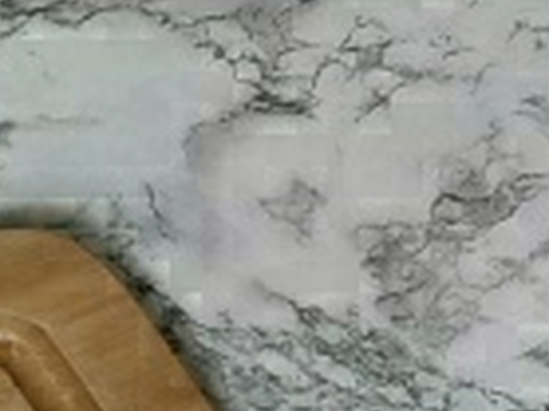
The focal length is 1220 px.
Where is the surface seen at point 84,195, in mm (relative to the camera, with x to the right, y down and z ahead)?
(-38, -2, 261)

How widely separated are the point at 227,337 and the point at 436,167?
5.8 cm

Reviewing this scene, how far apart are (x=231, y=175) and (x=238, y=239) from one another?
0.014 metres

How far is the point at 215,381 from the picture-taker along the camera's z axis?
258 millimetres

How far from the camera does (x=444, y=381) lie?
263 mm

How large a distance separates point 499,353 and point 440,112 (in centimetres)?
5.5

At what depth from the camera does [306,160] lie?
0.267 m

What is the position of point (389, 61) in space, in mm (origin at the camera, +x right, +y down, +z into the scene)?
(25, -32, 272)

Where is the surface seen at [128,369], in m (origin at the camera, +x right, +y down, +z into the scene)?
(-0.027, 0.030, 0.238)

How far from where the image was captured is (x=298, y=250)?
26.4cm

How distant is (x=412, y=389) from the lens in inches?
10.32

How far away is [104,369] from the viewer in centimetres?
23.7

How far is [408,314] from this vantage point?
264 millimetres

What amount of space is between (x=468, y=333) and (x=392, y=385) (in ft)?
0.065

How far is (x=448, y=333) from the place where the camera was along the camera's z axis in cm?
26.5

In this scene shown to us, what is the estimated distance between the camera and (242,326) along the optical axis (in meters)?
0.260

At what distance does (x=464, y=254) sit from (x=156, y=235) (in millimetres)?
66

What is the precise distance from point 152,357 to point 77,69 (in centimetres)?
6.5
